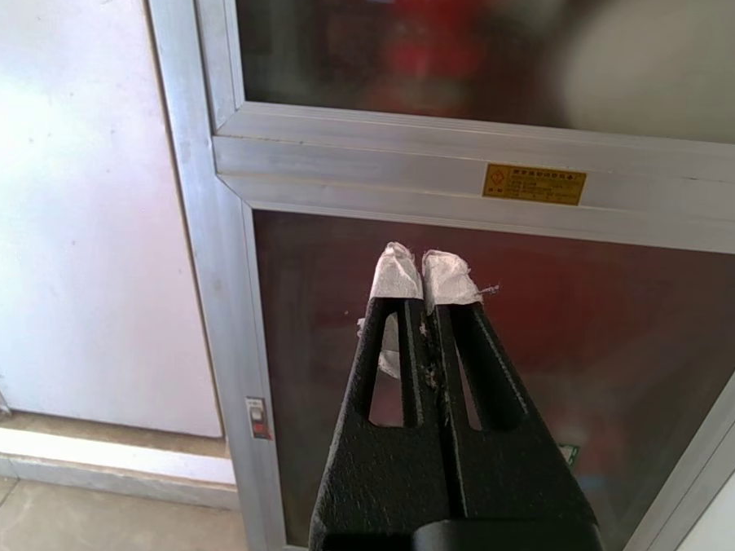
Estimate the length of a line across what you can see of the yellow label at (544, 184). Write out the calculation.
True span ~ 9.5 cm
Opposite edges: (484, 179), (583, 188)
Span in the image = sqrt((583 - 484)**2 + (188 - 179)**2) = 99 px
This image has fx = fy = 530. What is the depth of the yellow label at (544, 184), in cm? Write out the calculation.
Depth = focal length * true span / span in the image = 530 * 9.5 / 99 = 50.9 cm
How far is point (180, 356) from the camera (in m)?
1.03
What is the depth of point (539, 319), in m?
0.60
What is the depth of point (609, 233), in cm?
52.2
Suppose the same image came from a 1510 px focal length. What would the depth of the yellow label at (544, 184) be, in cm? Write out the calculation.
Depth = focal length * true span / span in the image = 1510 * 9.5 / 99 = 144.9 cm
